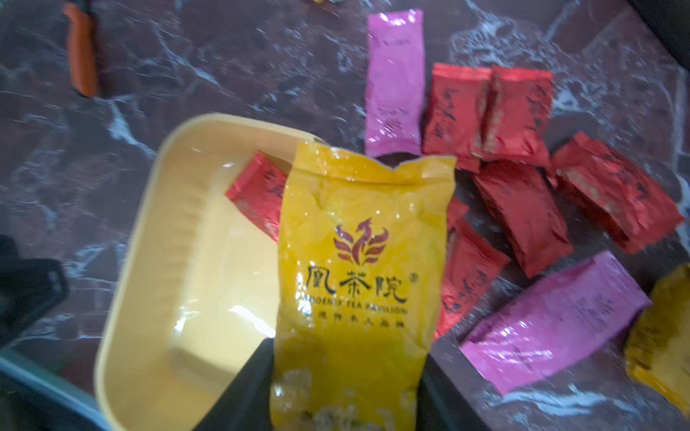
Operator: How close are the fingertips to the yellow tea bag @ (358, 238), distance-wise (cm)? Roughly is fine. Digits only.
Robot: 5
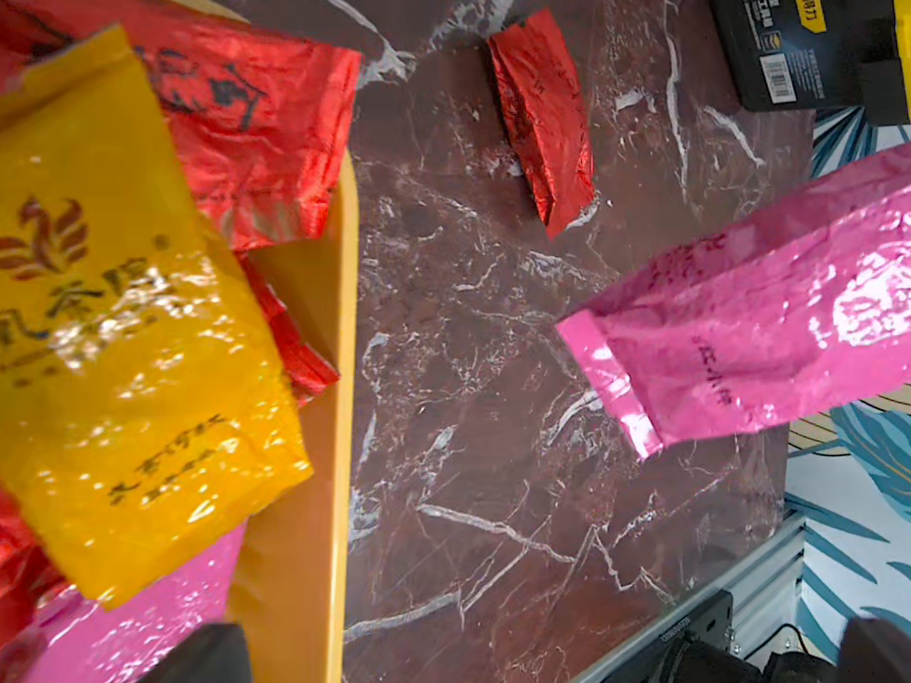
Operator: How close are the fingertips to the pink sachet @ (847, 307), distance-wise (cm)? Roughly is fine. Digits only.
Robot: 11
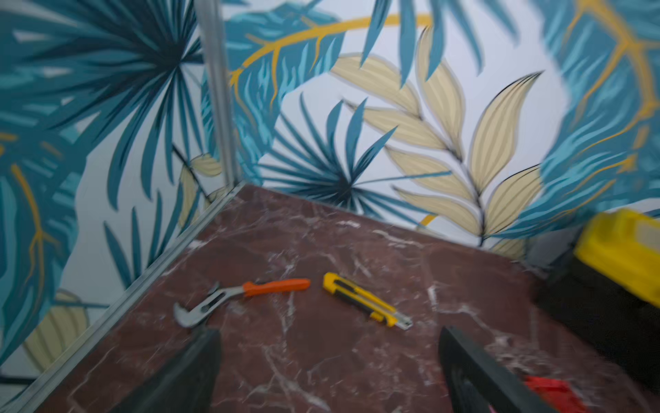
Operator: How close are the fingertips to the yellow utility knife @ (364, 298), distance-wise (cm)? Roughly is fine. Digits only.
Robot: 32
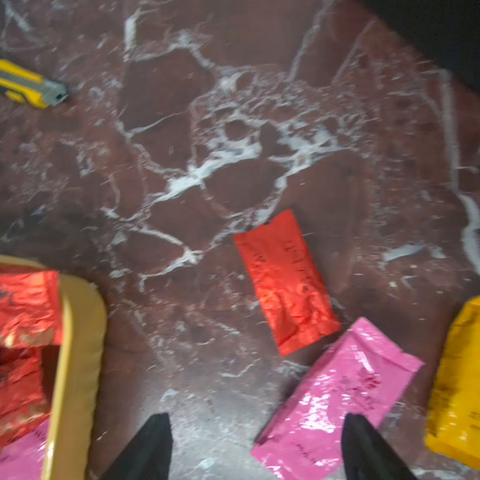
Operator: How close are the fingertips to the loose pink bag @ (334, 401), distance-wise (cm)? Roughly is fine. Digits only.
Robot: 14
